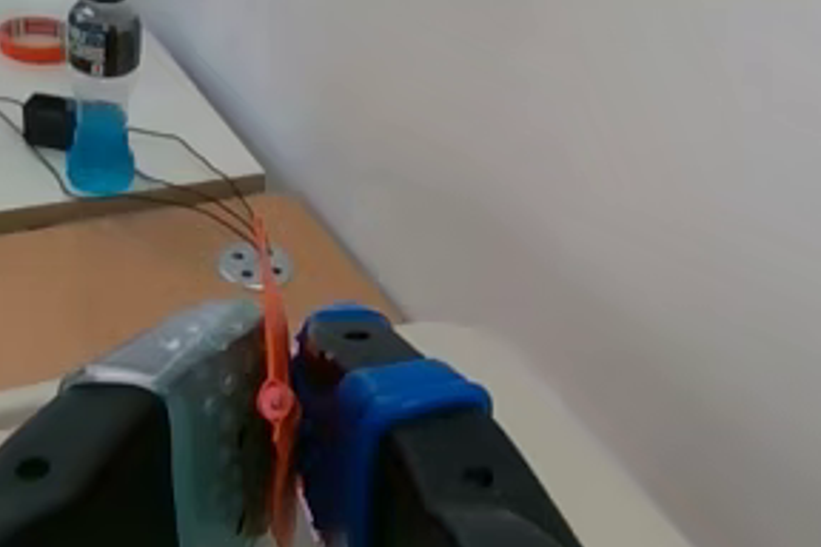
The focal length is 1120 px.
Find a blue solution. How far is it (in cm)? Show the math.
Location: (104, 149)
Edge pixels: (99, 103), (99, 195)
Apparent size = 195 − 103 = 92 px
Physical size ≈ 9.2 cm
Distance = focal length × physical size / apparent size = 1120 × 9.2 / 92 = 112.0 cm
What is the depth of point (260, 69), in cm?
123.4
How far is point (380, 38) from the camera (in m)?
1.024
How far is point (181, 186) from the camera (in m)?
1.163
